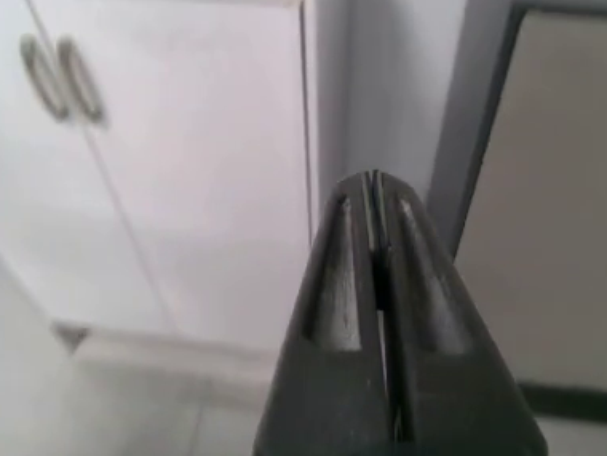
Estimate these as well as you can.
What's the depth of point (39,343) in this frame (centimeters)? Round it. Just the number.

114

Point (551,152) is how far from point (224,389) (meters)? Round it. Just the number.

0.79

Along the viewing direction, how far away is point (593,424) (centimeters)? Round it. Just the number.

105

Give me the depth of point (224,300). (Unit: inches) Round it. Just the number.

44

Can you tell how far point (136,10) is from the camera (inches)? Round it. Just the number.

22

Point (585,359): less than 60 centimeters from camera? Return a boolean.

false

